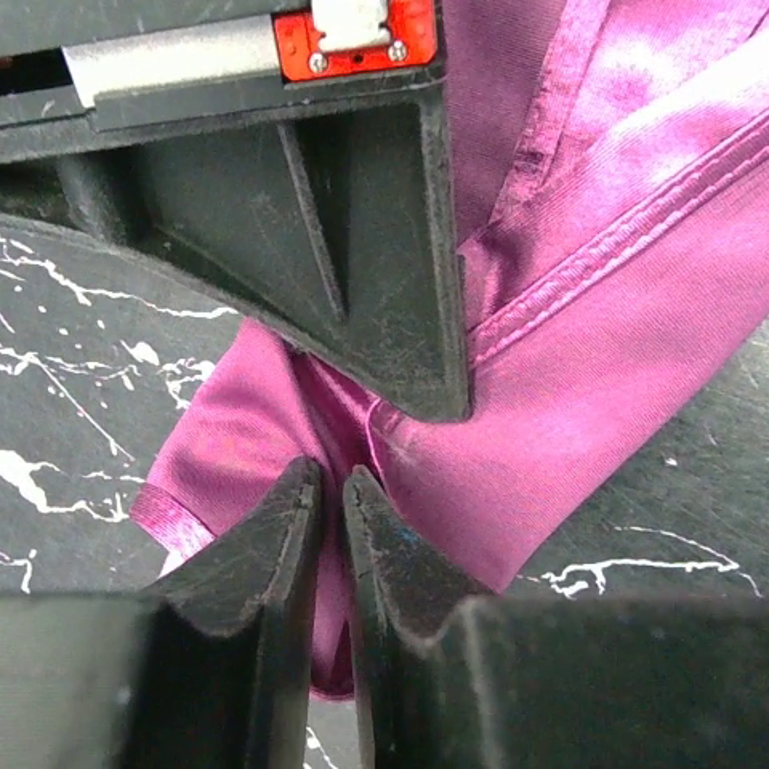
How far must the end effector move forward until its tips are level with the purple cloth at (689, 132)?
A: 0.04 meters B: 0.07 meters C: 0.14 meters
A
Is the purple cloth located at the right of the gripper, in this picture?
A: Yes B: No
A
